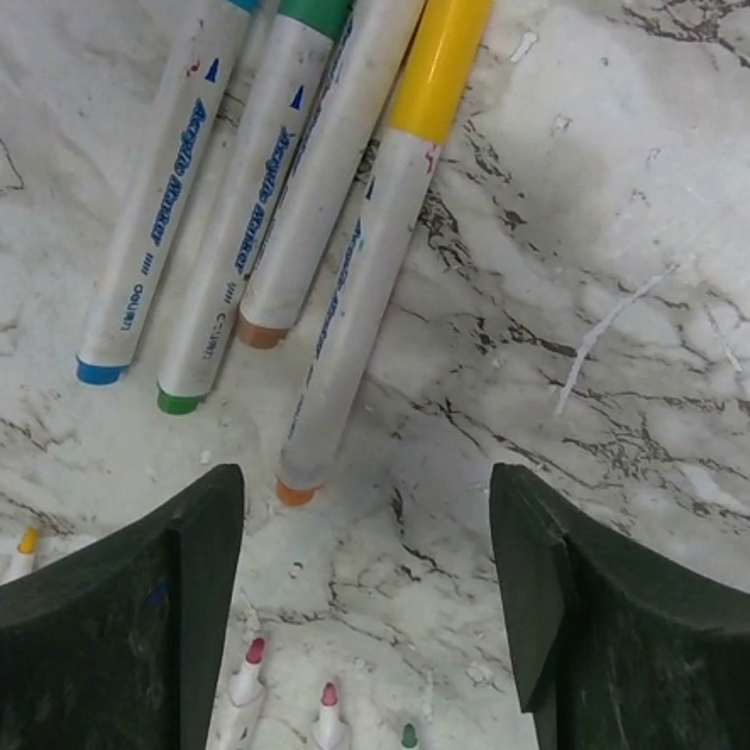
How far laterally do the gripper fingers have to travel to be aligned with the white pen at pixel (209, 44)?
left by 31 millimetres
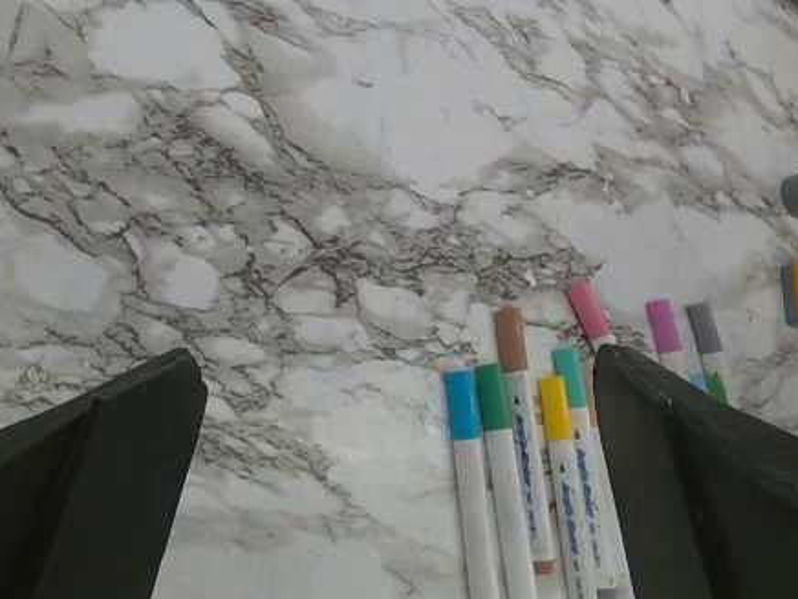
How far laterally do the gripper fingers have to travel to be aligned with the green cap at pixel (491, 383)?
right by 36 millimetres
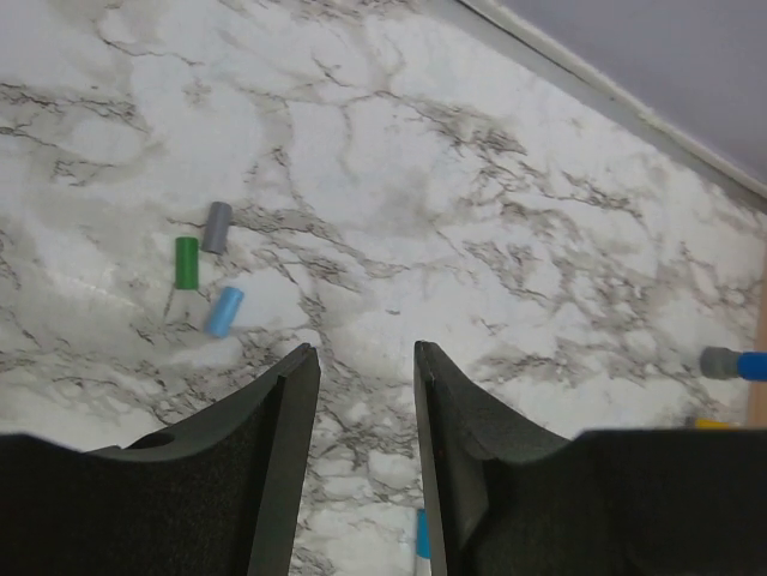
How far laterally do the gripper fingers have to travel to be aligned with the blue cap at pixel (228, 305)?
left by 87 millimetres
